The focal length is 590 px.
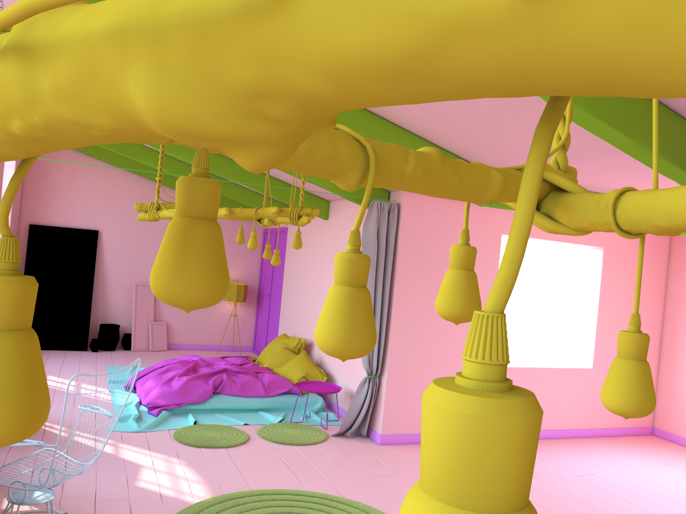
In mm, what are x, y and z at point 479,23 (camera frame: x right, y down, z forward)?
(54, -96, 237)

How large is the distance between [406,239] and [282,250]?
15.2ft

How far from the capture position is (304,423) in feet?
24.2

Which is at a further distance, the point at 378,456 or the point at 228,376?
the point at 228,376

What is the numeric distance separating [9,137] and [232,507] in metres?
4.71

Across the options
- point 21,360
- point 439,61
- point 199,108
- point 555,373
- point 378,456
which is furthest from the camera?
point 555,373

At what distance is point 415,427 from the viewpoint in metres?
6.96

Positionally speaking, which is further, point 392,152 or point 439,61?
point 392,152

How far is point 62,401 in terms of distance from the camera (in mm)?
7343

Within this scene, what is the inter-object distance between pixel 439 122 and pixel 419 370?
340 cm

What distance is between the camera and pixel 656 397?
27.7 ft

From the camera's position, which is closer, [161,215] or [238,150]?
[238,150]

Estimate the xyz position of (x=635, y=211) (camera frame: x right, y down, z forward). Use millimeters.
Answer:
(545, -97, 1106)

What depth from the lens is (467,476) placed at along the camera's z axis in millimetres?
273

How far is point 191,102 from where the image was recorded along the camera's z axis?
1.09ft

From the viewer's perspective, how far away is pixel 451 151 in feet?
16.5

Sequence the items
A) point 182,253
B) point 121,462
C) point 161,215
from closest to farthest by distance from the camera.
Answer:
point 182,253 < point 121,462 < point 161,215

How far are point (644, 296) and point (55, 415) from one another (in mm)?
7730

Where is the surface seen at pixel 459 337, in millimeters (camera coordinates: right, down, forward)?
(1407, 889, 7149)

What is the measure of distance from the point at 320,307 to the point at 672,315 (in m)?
4.98

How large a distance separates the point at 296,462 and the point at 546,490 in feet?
8.13

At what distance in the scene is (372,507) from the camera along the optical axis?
4.92 meters

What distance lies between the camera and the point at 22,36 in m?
0.42
